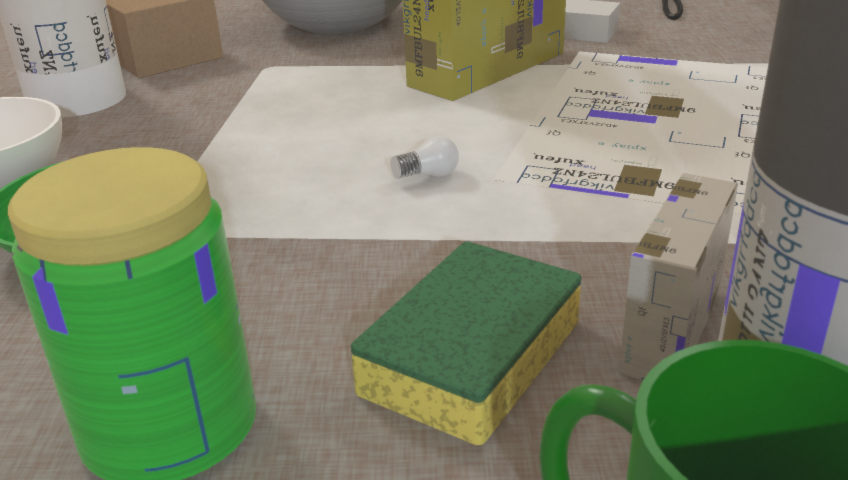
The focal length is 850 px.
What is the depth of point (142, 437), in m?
0.354
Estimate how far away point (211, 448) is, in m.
0.373
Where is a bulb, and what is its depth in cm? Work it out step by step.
Position in the image: (427, 159)
Edge pixels: (391, 158), (458, 155)
Size in pixels = √((458 − 391)² + (158 − 155)²) = 67 px
Actual size ≈ 4.8 cm
Depth = focal length × actual size / size in pixels = 850 × 4.8 / 67 = 60.9 cm
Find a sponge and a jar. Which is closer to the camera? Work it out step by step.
Sponge: pixel (467, 340), depth ≈ 40.5 cm
Jar: pixel (136, 311), depth ≈ 32.4 cm
Comparison: 32.4 < 40.5
Closer: jar
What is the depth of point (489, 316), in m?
0.421
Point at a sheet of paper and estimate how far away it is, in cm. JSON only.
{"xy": [641, 127], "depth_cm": 68.9}
